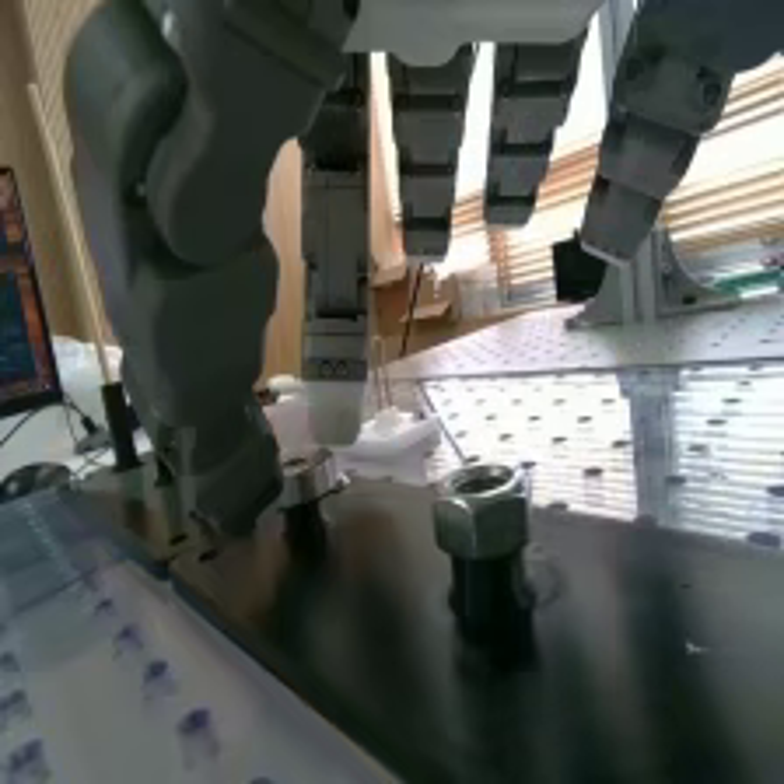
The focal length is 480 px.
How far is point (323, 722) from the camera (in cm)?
8.6
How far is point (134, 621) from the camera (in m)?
0.14
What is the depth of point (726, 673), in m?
0.07
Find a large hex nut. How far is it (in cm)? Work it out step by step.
Location: (481, 512)
Endpoints: (435, 512), (526, 512)
Size in pixels = 526 − 435 = 91 px
Physical size ≈ 1.7 cm
Distance = focal length × physical size ÷ size in pixels = 480 × 1.7 ÷ 91 = 9.0 cm
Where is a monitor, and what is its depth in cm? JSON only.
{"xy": [29, 369], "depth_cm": 82.4}
